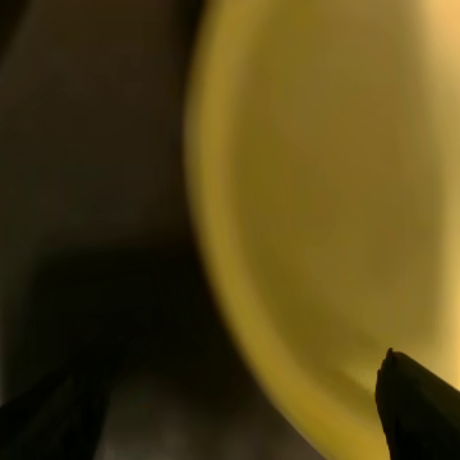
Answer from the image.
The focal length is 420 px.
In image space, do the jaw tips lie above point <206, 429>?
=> yes
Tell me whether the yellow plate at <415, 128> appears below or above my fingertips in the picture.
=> above
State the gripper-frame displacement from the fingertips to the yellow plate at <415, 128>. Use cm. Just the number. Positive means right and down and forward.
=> [5.1, -4.7, 4.6]
